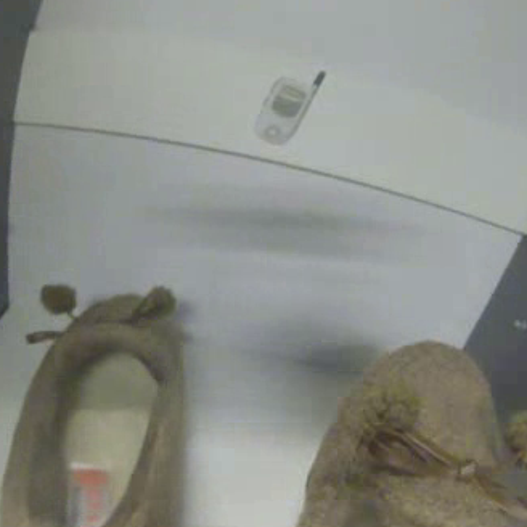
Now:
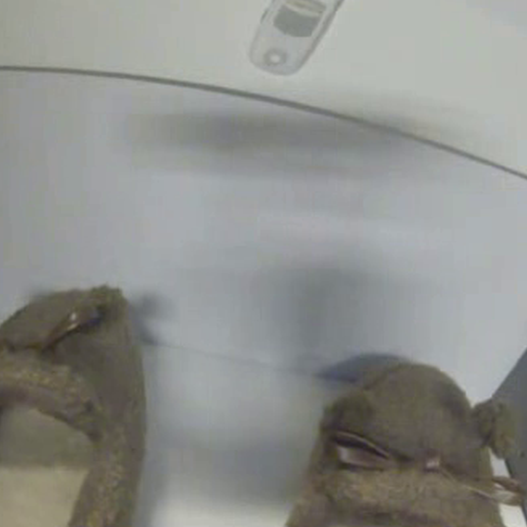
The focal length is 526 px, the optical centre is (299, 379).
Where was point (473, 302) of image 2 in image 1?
[421, 305]
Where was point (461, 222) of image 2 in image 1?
[408, 246]
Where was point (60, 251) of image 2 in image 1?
[116, 268]
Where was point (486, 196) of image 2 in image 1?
[424, 227]
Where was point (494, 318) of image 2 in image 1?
[439, 317]
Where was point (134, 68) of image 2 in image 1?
[175, 138]
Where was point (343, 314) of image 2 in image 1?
[324, 315]
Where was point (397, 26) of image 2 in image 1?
[357, 108]
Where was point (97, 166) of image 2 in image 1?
[147, 206]
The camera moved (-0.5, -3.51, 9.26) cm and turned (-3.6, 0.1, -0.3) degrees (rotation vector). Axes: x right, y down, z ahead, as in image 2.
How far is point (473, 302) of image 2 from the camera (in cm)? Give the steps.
Same point in image 1: (421, 305)
Lens distortion: too large to triangulate
Depth by eye ≈ 25.9 cm
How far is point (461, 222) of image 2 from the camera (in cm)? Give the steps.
Same point in image 1: (408, 246)
Lens distortion: too large to triangulate
Depth by eye ≈ 22.6 cm
